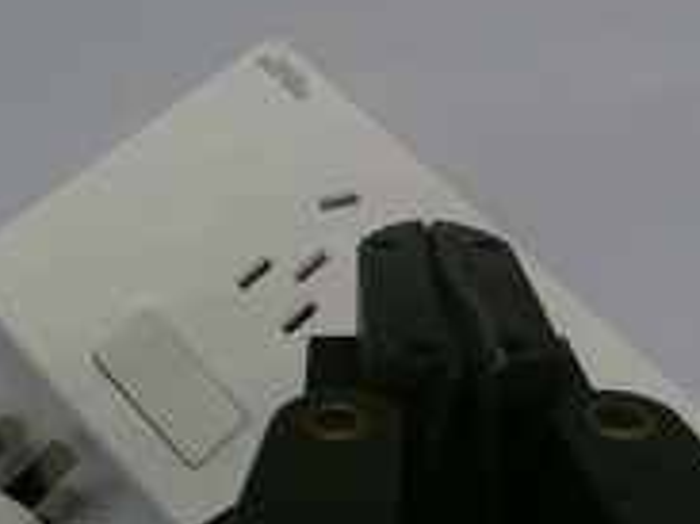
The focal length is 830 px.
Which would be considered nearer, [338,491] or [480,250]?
[338,491]

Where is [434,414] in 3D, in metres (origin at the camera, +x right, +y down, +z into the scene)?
(0.008, 0.014, 0.078)

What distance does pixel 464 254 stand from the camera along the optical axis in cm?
9.4

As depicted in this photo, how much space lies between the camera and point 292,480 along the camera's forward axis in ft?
0.21

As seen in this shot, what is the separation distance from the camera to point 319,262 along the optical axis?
0.16 meters

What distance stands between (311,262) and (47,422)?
0.07 m

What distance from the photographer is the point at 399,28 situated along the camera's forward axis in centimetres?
22.1

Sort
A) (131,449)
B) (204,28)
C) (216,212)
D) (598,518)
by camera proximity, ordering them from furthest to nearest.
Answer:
(204,28), (216,212), (131,449), (598,518)

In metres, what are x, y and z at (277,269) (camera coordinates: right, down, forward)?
(-0.014, 0.002, 0.163)

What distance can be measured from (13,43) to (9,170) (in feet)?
0.12

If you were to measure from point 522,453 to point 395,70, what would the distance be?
153mm

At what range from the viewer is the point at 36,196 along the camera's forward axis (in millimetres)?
196

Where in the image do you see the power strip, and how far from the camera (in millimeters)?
(193, 262), 163 millimeters

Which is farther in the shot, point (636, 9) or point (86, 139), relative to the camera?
point (636, 9)

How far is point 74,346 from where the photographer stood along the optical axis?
0.15 meters

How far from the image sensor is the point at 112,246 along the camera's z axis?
6.47 inches

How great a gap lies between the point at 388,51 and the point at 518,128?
40 millimetres

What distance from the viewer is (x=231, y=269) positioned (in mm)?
163
